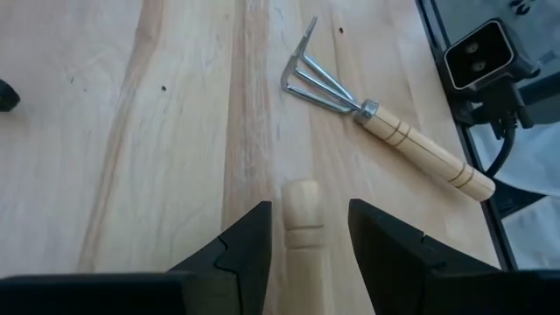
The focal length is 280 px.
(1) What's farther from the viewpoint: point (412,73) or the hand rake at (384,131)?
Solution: point (412,73)
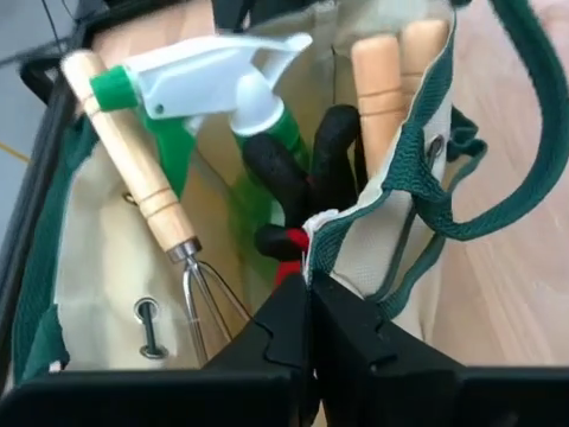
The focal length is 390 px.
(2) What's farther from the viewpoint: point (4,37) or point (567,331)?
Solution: point (4,37)
